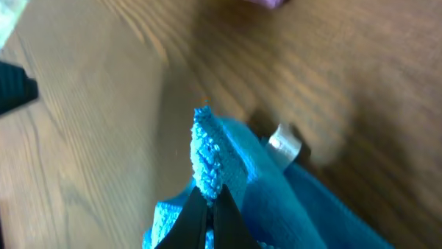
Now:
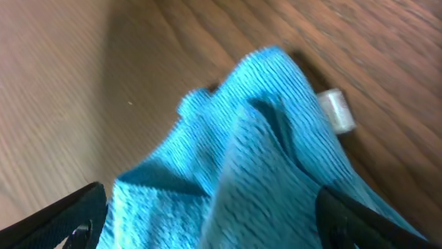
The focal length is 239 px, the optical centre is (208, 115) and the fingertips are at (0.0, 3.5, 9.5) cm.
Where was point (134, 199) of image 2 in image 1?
[169, 214]
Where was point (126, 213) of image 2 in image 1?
[162, 223]
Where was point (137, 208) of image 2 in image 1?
[170, 219]
